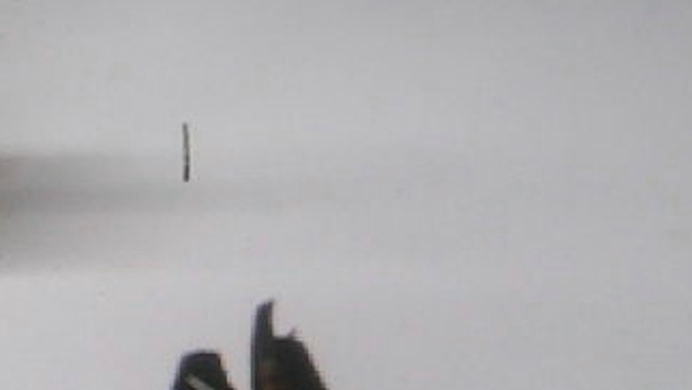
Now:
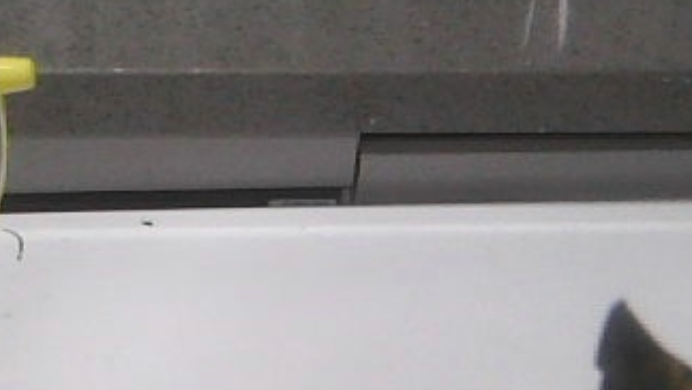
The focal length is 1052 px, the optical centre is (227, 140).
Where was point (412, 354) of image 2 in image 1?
[449, 74]
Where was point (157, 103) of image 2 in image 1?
out of view
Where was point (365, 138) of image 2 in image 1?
out of view
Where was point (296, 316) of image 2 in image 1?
[319, 42]
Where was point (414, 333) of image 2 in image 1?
[450, 57]
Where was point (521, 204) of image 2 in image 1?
out of view
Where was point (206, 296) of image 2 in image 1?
[219, 26]
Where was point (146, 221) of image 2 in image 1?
out of view
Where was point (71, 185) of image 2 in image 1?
out of view
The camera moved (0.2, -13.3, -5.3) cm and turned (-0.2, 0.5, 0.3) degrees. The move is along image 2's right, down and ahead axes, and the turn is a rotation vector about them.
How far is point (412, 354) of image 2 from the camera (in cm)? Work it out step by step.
Match in image 1: (449, 74)
Lens distortion: small
With the camera's turn undone = (449, 74) rotated by (0.2, -0.5, -0.3) degrees = (439, 69)
Shift in y = 69 - 354 = -285 px
Pixels from centre = 69 - 140 = -71 px
Depth = (focal length × move down - pixels from centre × move ahead) / shift = (1052 × (-13.3) - (-71) × (-5.3)) / (-285) = (-13991.6 - 376.3) / (-285) = -14367.9 / (-285) = 50.4 cm
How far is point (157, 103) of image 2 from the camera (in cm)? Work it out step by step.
Match in image 1: out of view, so can't triangulate
Depth by eye ≈ 54.0 cm
